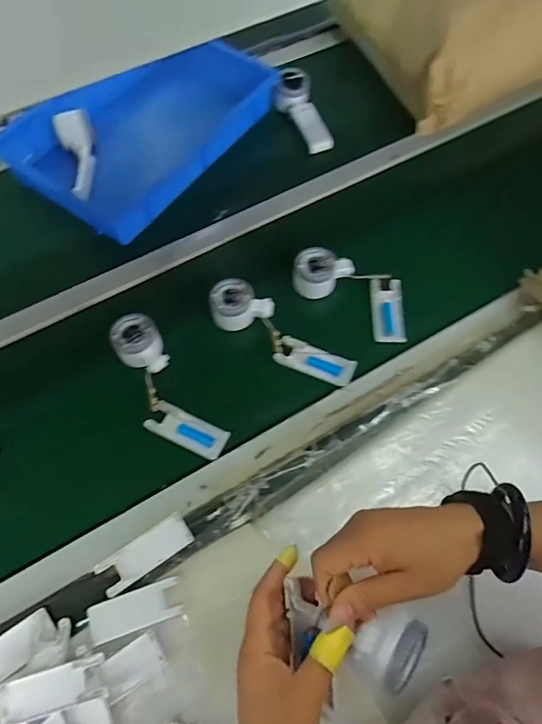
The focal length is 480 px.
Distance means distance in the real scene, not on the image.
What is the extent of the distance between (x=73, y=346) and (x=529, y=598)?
74.5 cm

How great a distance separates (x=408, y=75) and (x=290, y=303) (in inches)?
17.96

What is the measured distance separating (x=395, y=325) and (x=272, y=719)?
0.493 m

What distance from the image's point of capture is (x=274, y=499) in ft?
1.893

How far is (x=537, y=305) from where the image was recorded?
675 millimetres

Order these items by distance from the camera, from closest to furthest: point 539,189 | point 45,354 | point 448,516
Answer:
1. point 448,516
2. point 45,354
3. point 539,189

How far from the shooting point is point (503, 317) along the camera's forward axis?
68.0 centimetres

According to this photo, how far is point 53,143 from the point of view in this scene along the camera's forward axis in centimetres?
81.9

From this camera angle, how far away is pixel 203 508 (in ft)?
1.913

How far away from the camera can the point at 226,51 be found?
2.688 feet

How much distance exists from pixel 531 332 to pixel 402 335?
18.7cm

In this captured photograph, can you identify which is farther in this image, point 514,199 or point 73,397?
point 514,199

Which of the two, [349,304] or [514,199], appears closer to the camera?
[349,304]

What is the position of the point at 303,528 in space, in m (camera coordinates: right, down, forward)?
(0.038, 0.196, 0.566)

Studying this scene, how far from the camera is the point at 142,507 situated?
575mm

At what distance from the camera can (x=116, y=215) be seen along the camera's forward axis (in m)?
0.773

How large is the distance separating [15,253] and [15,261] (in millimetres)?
12

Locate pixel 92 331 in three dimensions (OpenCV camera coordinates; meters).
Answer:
(-0.294, -0.050, 0.794)

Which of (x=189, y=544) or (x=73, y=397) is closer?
(x=189, y=544)

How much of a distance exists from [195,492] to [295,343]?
9.27 inches

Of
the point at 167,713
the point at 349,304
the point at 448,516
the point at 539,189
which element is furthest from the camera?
the point at 539,189

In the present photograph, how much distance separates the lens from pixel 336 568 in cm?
32.9

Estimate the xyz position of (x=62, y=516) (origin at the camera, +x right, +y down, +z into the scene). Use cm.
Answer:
(-32.7, 24.2, 75.6)
